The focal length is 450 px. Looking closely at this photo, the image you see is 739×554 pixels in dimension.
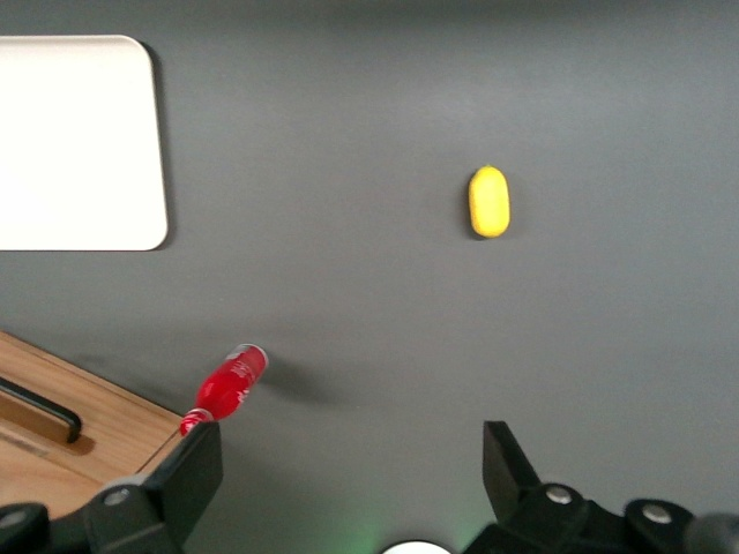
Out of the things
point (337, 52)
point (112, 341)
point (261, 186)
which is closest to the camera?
point (337, 52)

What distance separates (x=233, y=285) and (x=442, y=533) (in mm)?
505

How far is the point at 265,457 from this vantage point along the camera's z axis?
0.672 meters

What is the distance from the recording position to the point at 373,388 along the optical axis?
0.645 m

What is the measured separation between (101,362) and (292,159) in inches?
16.05

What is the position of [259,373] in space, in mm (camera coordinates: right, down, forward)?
(-155, 128, 595)

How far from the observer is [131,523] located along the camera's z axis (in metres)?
0.086

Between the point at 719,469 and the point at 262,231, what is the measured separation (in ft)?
2.507

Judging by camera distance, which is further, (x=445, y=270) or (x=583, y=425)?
(x=583, y=425)

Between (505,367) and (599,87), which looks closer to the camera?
(599,87)

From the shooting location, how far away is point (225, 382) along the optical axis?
52.4 centimetres

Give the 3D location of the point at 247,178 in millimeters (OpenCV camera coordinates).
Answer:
(-165, -129, 577)

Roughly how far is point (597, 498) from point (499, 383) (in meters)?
0.255

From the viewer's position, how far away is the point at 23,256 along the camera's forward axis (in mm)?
604

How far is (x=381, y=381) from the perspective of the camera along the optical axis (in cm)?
64.2

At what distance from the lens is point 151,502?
104mm

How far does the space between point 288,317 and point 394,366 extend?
16.5cm

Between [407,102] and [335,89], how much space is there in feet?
0.297

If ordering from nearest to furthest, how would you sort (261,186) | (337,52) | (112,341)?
(337,52), (261,186), (112,341)

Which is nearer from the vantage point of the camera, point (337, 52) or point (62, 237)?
point (337, 52)

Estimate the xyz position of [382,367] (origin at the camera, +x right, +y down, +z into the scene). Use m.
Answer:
(0.012, 0.129, 0.637)

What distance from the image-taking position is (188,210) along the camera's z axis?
58.8 cm

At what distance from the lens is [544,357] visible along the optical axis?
0.632 metres
